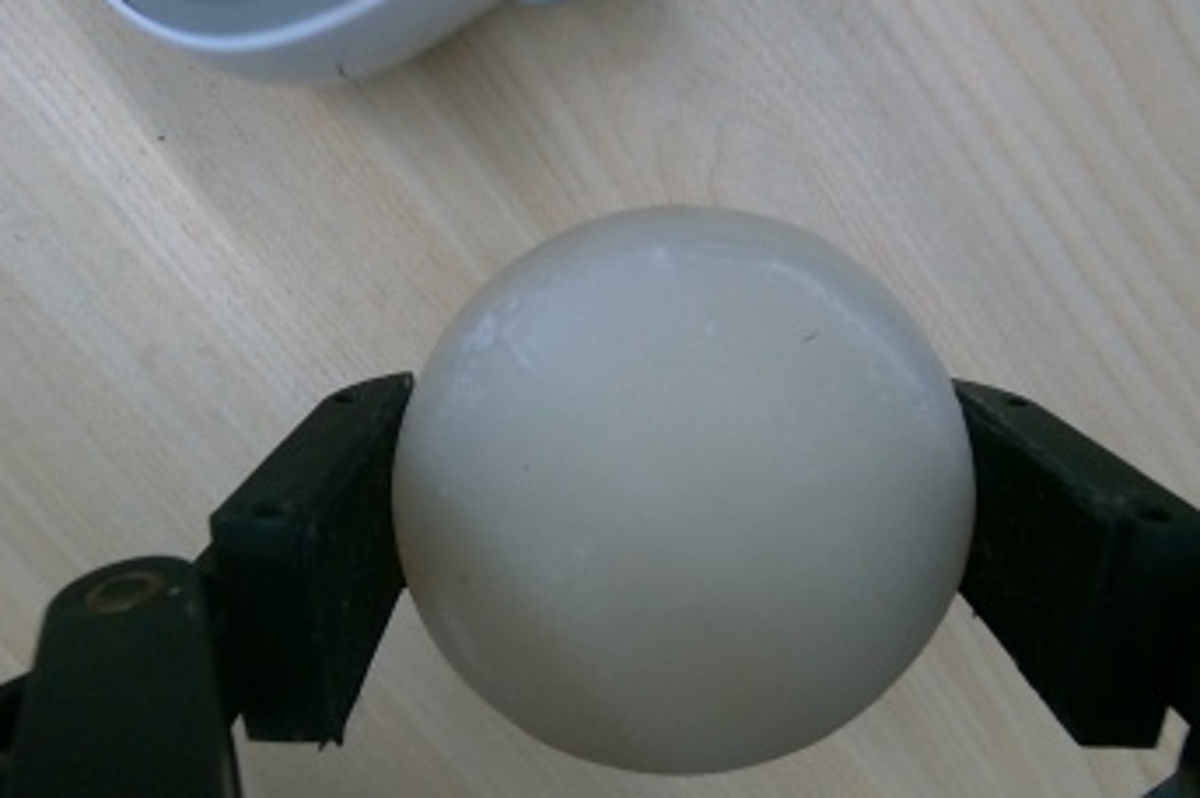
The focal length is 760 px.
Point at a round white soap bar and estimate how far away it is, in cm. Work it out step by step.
Location: (683, 491)
Edge pixels: (397, 491), (970, 491)
Size in pixels = 970 − 397 = 573 px
Actual size ≈ 6.1 cm
Depth = focal length × actual size ÷ size in pixels = 760 × 6.1 ÷ 573 = 8.1 cm
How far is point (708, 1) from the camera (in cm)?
17.3
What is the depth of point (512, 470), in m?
0.078
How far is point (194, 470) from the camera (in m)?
0.177
